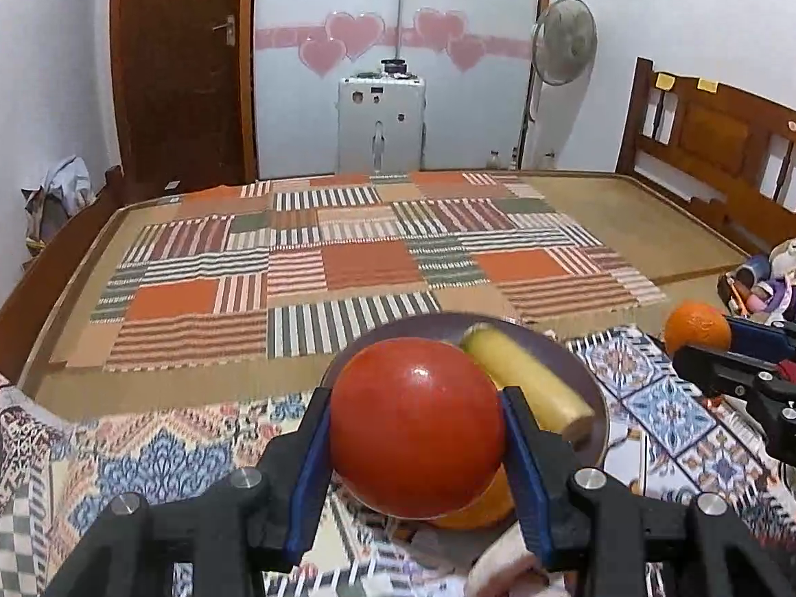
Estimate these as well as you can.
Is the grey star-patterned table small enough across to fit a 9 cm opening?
no grey star-patterned table in view
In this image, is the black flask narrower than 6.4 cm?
no black flask in this image
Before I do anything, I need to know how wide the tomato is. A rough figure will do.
around 4 cm
